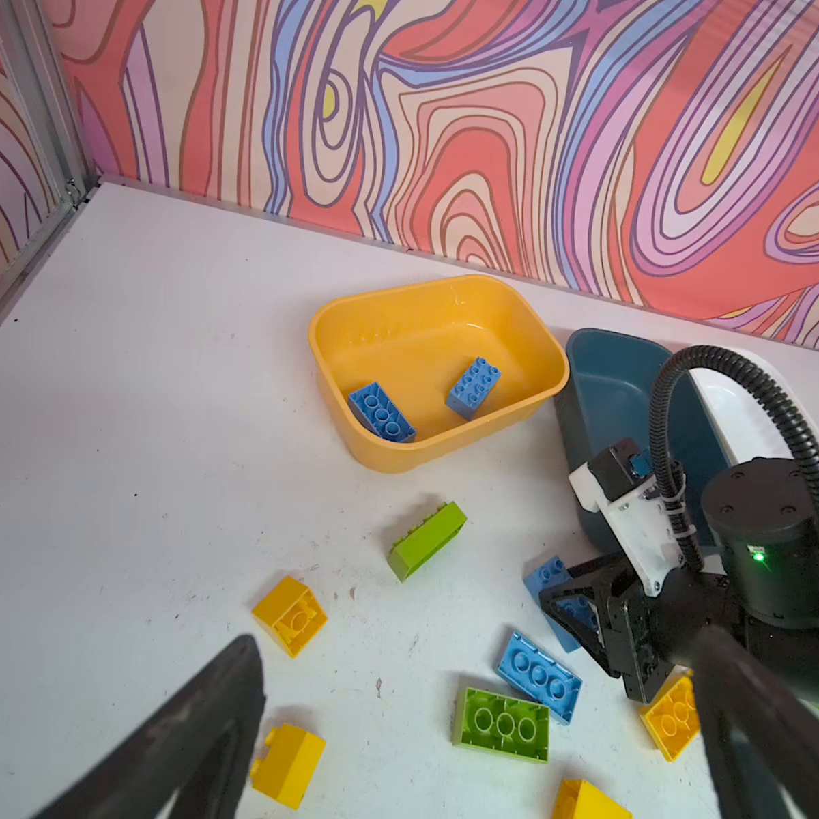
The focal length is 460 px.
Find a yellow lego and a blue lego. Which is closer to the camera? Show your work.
Yellow lego: pixel (284, 772), depth ≈ 26.1 cm
Blue lego: pixel (470, 390), depth ≈ 47.6 cm
Depths: 26.1 < 47.6
Closer: yellow lego
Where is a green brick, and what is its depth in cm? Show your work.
Location: (497, 723)
Endpoints: (456, 714), (548, 736)
Size in the image = √((548 - 456)² + (736 - 714)²) = 95 px
Actual size ≈ 6.9 cm
Distance from the camera = focal length · actual size / size in the image = 460 · 6.9 / 95 = 33.4 cm
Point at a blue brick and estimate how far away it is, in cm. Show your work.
Location: (529, 669)
Endpoints: (505, 650), (575, 704)
Size in the image = √((575 - 505)² + (704 - 650)²) = 88 px
Actual size ≈ 6.5 cm
Distance from the camera = focal length · actual size / size in the image = 460 · 6.5 / 88 = 34.0 cm
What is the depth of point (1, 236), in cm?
45.7
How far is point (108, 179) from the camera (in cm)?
53.9
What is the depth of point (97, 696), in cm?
27.5
